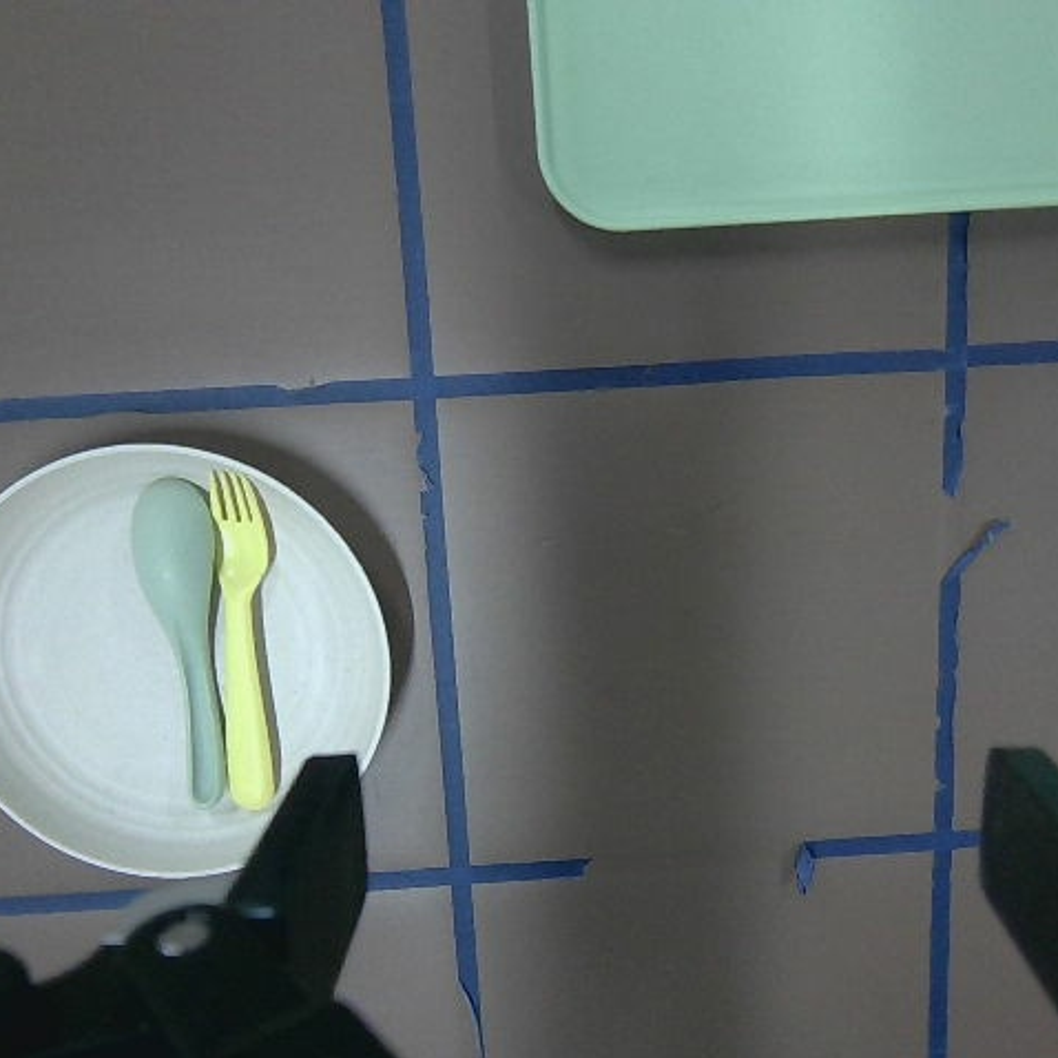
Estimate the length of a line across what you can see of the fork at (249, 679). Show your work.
Physical size ≈ 16.0 cm
Edges: (237, 473), (258, 811)
Size in the image = √((258 - 237)² + (811 - 473)²) = 339 px
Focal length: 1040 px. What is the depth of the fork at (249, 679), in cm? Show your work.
Distance = focal length · physical size / size in the image = 1040 · 16.0 / 339 = 49.1 cm
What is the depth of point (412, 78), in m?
0.43
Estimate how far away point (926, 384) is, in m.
0.47
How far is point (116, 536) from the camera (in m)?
0.47
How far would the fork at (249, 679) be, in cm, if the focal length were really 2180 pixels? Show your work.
Distance = focal length · physical size / size in the image = 2180 · 16.0 / 339 = 102.9 cm
